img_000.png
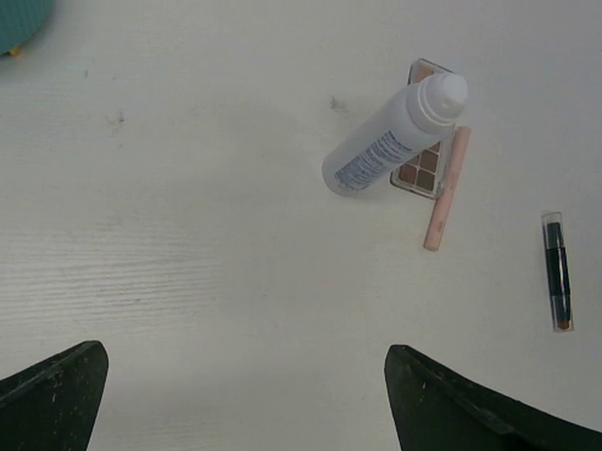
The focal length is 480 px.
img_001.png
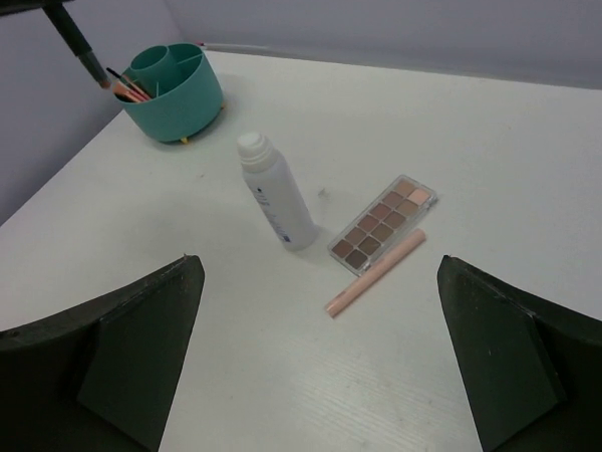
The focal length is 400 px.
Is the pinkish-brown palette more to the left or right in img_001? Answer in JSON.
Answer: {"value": "right"}
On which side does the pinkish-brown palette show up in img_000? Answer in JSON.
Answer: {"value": "right"}
